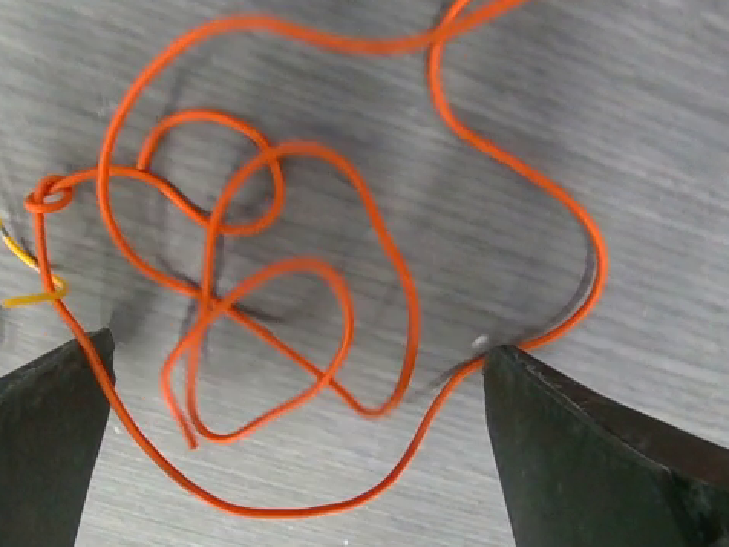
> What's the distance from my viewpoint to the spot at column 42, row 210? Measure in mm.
Roughly 130 mm.
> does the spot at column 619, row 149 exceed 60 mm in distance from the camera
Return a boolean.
true
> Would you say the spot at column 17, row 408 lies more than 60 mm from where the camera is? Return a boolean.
true
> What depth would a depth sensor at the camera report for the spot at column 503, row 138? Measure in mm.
Approximately 131 mm.
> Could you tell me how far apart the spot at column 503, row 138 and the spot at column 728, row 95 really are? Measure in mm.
Roughly 42 mm in a straight line.
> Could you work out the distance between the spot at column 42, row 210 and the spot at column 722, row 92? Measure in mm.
My estimate is 134 mm.
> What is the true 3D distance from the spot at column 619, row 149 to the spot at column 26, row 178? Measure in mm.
Straight line: 119 mm.
